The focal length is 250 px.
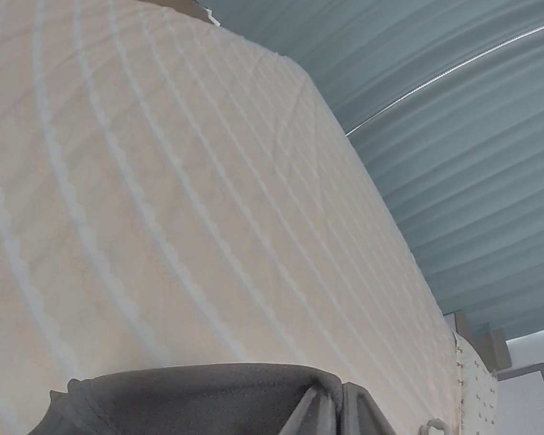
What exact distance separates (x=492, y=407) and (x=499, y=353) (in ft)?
1.45

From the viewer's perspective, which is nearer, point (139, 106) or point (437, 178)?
point (139, 106)

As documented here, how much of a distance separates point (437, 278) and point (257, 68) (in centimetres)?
141.8

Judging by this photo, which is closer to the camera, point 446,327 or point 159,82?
point 159,82

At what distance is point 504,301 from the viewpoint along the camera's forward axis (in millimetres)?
1042

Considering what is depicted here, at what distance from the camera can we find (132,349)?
0.22 m

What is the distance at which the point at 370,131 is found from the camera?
4.228 ft

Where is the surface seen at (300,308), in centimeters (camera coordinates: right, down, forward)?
(4.3, 14.8, 39.1)

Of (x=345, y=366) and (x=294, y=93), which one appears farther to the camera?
(x=294, y=93)

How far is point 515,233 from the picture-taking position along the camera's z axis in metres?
0.93

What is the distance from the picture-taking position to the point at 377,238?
2.548 ft

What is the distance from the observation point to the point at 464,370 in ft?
2.47

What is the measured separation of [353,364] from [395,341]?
0.22 m

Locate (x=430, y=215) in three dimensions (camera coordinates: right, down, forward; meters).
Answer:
(0.866, -0.036, 1.200)

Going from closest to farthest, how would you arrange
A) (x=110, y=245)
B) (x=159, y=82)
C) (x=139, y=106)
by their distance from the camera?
(x=110, y=245) → (x=139, y=106) → (x=159, y=82)

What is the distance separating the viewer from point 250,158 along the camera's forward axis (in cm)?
49.5

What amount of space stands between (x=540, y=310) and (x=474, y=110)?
1292 mm

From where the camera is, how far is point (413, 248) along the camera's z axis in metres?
1.30

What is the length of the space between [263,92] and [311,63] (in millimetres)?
933

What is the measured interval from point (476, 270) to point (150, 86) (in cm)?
162.5

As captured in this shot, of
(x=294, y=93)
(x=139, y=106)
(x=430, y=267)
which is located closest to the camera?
(x=139, y=106)

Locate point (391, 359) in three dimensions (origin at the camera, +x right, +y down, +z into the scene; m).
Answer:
(0.281, 0.345, 0.493)

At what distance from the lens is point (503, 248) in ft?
3.22
